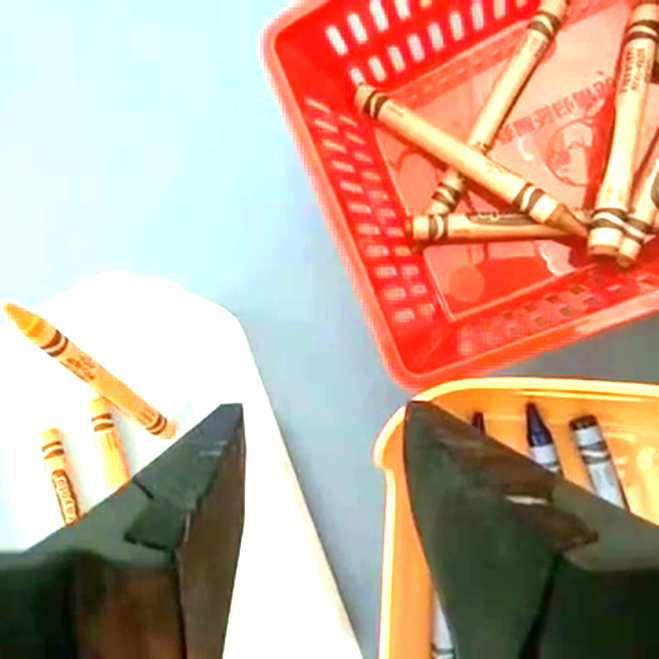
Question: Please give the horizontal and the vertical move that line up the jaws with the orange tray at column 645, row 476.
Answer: Right 107 millimeters and down 54 millimeters.

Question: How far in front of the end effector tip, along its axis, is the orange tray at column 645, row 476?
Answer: Approx. 61 millimeters.

